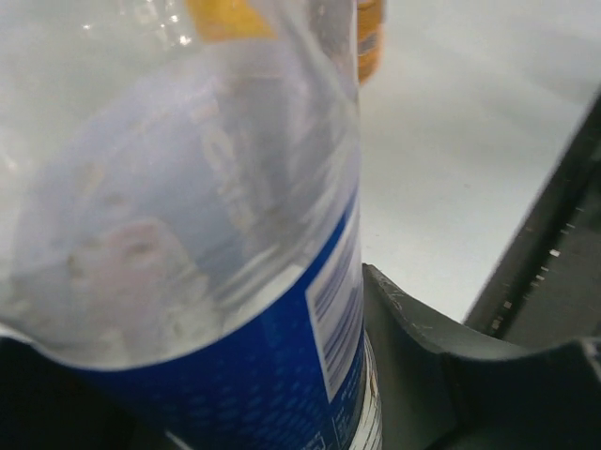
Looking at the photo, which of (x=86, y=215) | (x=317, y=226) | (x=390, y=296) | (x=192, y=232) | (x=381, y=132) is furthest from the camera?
(x=381, y=132)

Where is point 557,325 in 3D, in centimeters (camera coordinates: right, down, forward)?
(21.1, 8.2, 30.2)

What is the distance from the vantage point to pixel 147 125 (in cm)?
26.9

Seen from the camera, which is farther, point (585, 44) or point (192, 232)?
point (585, 44)

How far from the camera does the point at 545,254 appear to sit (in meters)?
0.312

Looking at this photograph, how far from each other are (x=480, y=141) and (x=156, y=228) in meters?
0.286

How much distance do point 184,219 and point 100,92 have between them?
4.28 inches

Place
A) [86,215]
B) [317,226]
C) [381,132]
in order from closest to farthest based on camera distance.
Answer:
1. [86,215]
2. [317,226]
3. [381,132]

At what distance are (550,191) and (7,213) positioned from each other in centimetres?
41.0

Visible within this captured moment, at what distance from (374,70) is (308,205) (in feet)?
0.453

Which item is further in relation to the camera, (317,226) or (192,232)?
(317,226)

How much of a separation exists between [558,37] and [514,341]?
28.1 cm

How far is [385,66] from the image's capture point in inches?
13.68

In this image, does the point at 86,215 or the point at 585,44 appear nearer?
the point at 86,215

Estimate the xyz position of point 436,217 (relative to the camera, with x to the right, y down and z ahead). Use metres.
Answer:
(0.119, -0.009, 0.328)

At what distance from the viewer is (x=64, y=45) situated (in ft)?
0.816

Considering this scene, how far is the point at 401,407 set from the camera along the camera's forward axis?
10.0 cm

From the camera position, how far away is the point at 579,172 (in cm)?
32.4

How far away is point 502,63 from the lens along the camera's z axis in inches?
13.31

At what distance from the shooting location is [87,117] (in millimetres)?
253

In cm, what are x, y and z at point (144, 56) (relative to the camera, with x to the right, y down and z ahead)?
(-12.2, -13.1, 27.7)

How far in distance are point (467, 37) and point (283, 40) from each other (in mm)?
176

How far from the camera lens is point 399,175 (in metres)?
0.335
